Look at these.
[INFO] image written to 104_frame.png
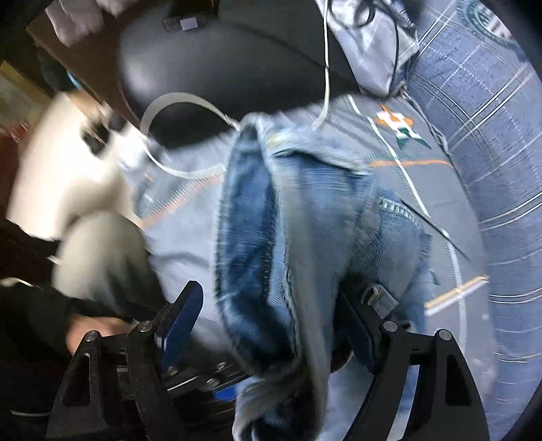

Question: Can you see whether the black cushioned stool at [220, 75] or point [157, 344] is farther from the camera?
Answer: black cushioned stool at [220, 75]

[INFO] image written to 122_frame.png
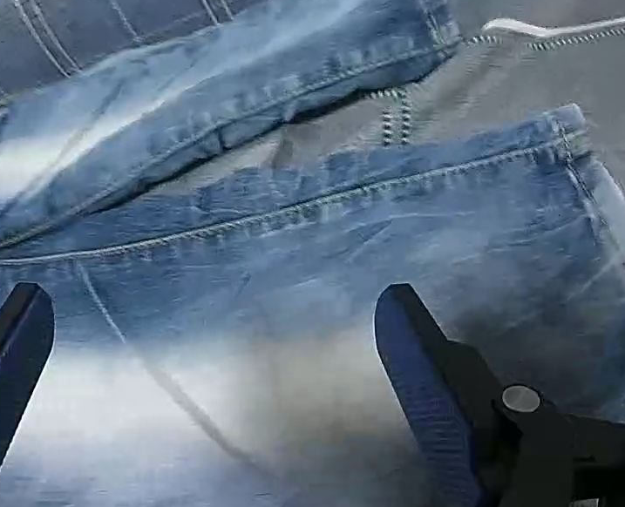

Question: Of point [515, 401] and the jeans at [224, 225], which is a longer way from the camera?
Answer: jeans at [224, 225]

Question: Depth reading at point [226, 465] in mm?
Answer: 200

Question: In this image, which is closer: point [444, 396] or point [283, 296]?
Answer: point [444, 396]

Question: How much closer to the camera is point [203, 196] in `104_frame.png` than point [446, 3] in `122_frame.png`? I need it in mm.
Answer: 42

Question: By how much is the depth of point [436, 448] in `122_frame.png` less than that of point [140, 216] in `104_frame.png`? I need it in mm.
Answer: 165

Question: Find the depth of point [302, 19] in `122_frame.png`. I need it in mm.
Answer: 344

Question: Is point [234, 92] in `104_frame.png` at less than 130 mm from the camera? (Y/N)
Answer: N

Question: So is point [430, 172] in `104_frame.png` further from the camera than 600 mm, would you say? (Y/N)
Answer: N

